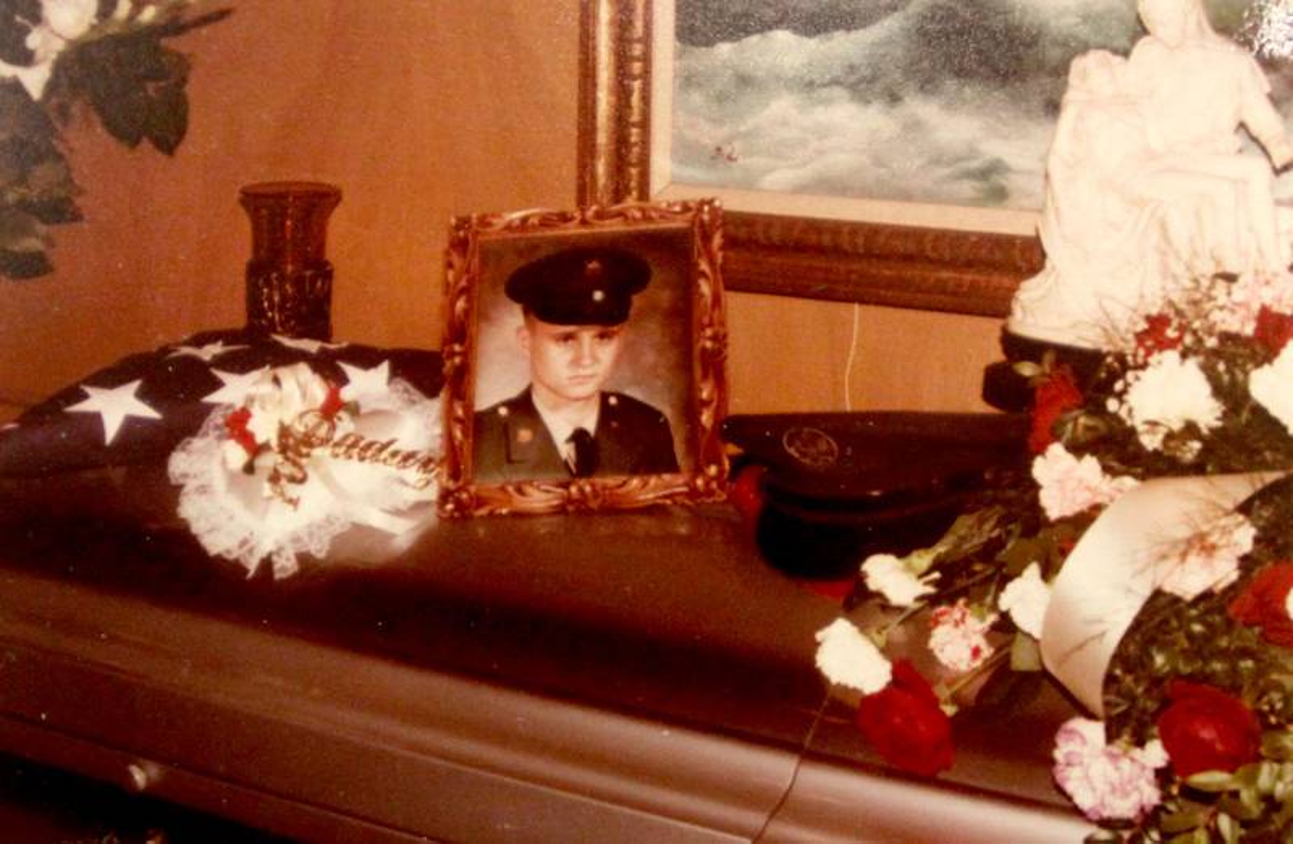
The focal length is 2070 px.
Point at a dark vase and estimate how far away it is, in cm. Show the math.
Pixel: (290, 257)
Edges: (288, 181), (293, 335)
Size in pixels = sqrt((293 - 288)^2 + (335 - 181)^2) = 154 px
True size ≈ 17.8 cm
Depth = focal length * true size / size in pixels = 2070 * 17.8 / 154 = 239.3 cm
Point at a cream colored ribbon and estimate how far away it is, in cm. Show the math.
Pixel: (1125, 573)
Edges: (1048, 670), (1206, 476)
Size in pixels = sqrt((1206 - 1048)^2 + (670 - 476)^2) = 250 px
True size ≈ 19.6 cm
Depth = focal length * true size / size in pixels = 2070 * 19.6 / 250 = 162.3 cm
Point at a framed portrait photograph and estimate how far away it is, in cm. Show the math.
Pixel: (585, 358)
Edges: (530, 510), (637, 202)
Size in pixels = sqrt((637 - 530)^2 + (510 - 202)^2) = 326 px
True size ≈ 32.2 cm
Depth = focal length * true size / size in pixels = 2070 * 32.2 / 326 = 204.5 cm
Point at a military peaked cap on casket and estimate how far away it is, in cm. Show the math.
Pixel: (868, 479)
Edges: (765, 502), (1023, 450)
Size in pixels = sqrt((1023 - 765)^2 + (502 - 450)^2) = 263 px
True size ≈ 24.2 cm
Depth = focal length * true size / size in pixels = 2070 * 24.2 / 263 = 190.5 cm
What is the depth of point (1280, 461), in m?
1.674
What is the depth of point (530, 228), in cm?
206.0
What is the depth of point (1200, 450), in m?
1.690
